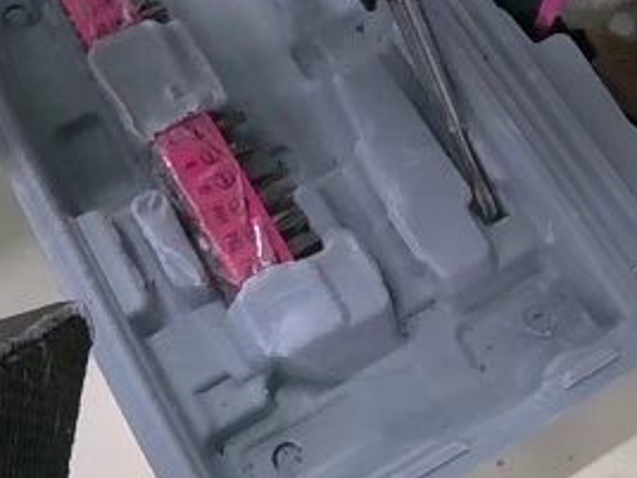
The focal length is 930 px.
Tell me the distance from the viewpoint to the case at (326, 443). About 21.7 cm.
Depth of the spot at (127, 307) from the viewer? About 22.8 cm.
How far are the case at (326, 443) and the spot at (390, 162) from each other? About 7.2 cm.
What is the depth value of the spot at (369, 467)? About 21.4 cm.
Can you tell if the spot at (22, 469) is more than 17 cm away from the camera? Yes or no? No.
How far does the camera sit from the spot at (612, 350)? About 21.4 cm.
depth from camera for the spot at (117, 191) About 24.0 cm.
